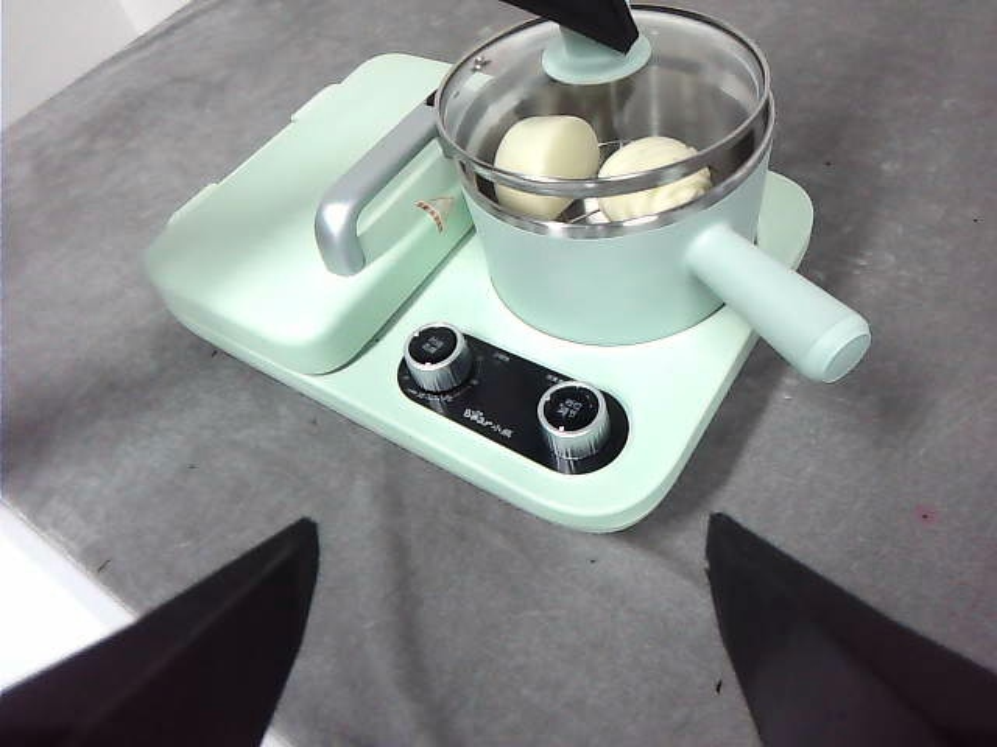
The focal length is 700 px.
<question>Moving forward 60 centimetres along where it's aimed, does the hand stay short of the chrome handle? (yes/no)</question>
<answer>no</answer>
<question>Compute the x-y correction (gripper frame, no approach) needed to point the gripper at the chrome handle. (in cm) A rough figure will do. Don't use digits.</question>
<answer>left: nine centimetres; up: two centimetres</answer>
